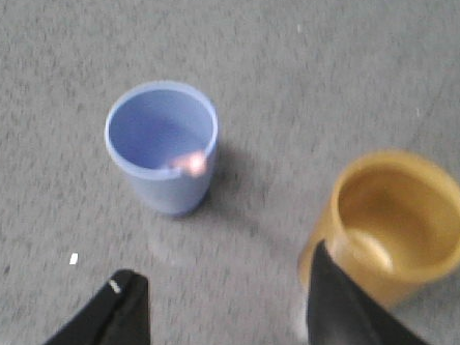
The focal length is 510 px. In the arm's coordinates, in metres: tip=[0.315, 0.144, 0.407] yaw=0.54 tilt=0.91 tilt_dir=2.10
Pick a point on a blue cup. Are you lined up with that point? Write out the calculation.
Blue cup: at (164, 120)
Going straight down, the gripper lands: below the image
Offset right in the image ≈ -0.045 m
Offset up in the image ≈ 0.205 m
Image right, in the arm's axes = (cos(yaw), sin(yaw)) = (cos(0.54), sin(0.54)) = (0.858, 0.514)
Image up, in the arm's axes = (-sin(yaw), cos(yaw)) = (-0.514, 0.858)
Move = offset right × image right + offset up × image up = -0.045 × (0.858, 0.514) + 0.205 × (-0.514, 0.858) = (-0.144, 0.153) m
New position = tip + move = (0.315, 0.144) + (-0.144, 0.153) = (0.171, 0.297) m
Distance to move = √((-0.144)² + 0.153²) = 0.210 m
Lined up (within 0.02 m)? 0.210 ≥ 0.02, so no
